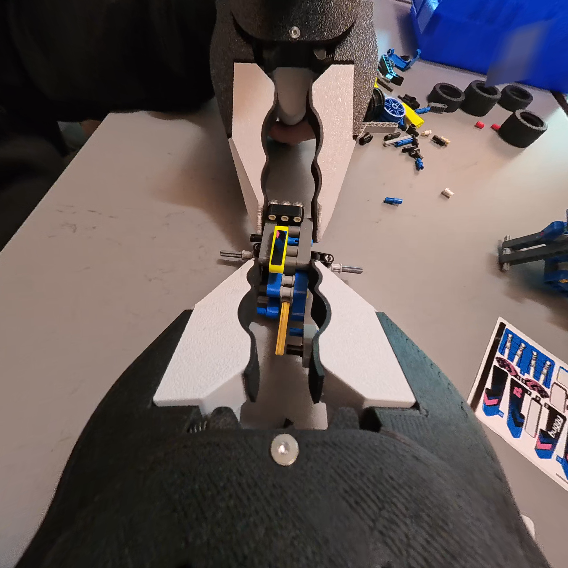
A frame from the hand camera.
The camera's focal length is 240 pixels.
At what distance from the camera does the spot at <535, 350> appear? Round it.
The estimated depth of the spot at <535, 350> from the camera is 18 centimeters.
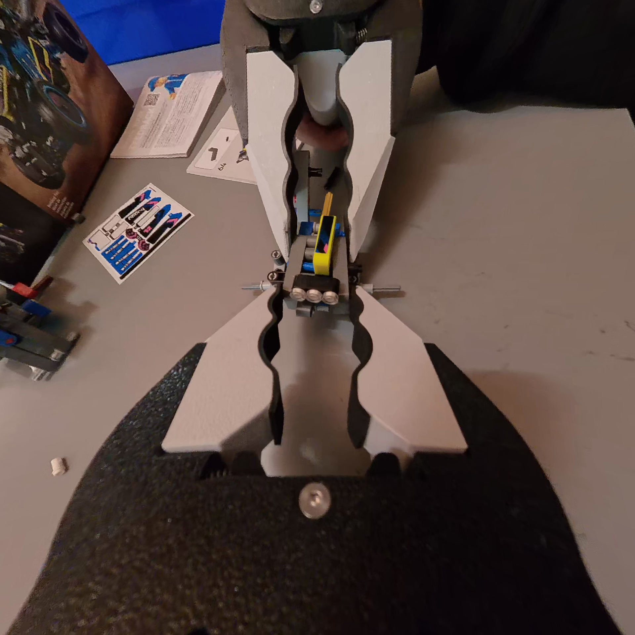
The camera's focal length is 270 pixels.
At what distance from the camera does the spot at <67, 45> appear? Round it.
The estimated depth of the spot at <67, 45> from the camera is 25 centimeters.
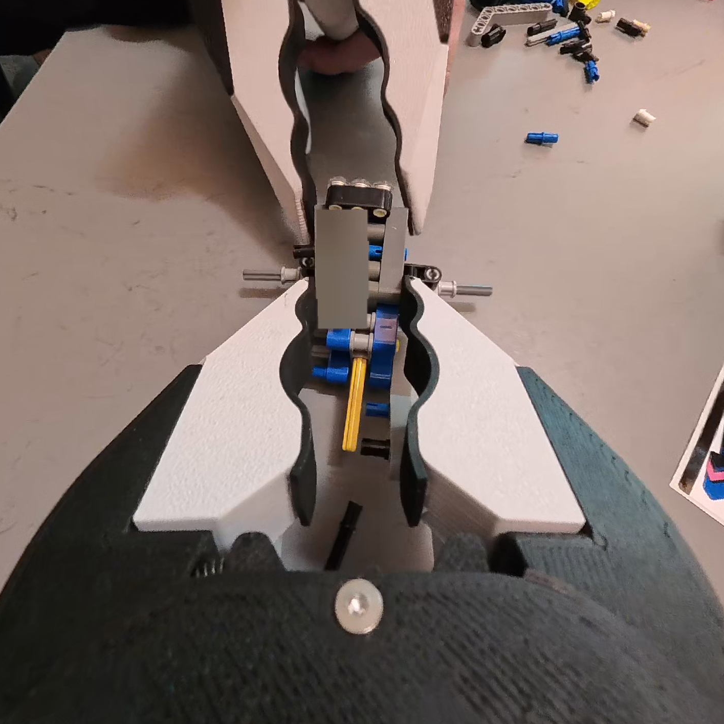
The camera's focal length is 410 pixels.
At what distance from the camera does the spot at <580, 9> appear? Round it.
The estimated depth of the spot at <580, 9> from the camera is 25 centimeters.
